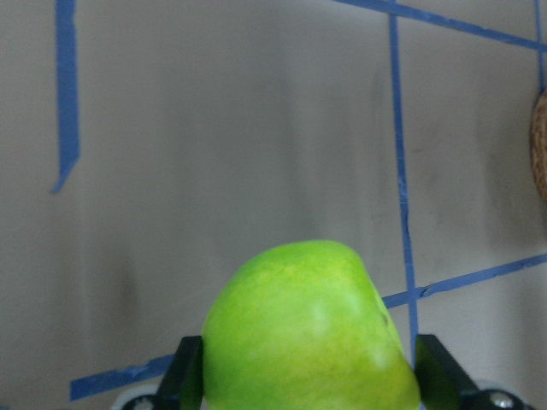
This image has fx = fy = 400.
estimated depth of the spot at pixel column 122, row 205: 21.3 centimetres
camera proximity the spot at pixel column 46, row 277 vs the spot at pixel column 165, row 377: The spot at pixel column 165, row 377
the spot at pixel column 232, row 307 camera range: 15.6 centimetres
depth to the spot at pixel column 176, row 256: 22.7 centimetres
